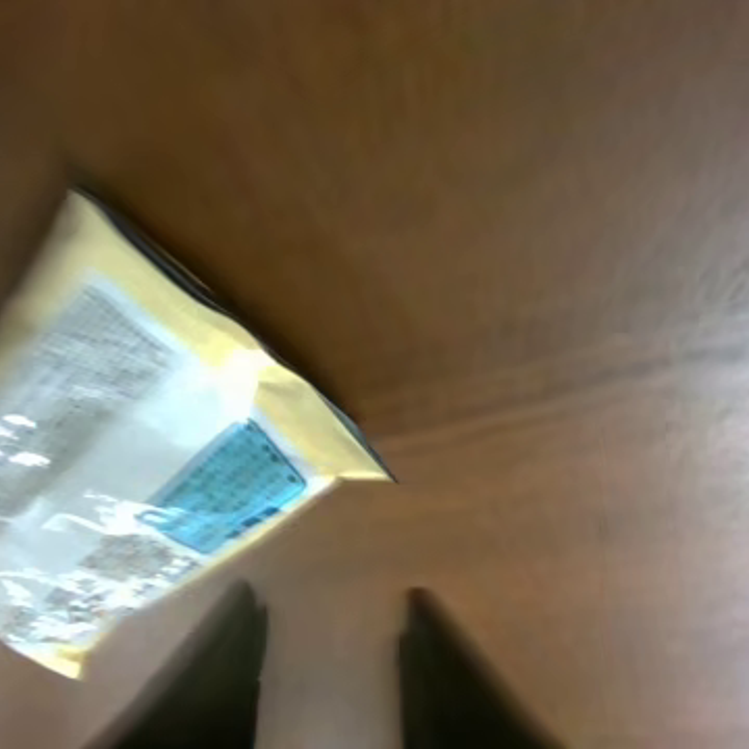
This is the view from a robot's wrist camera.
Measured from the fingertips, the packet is 160 millimeters away.
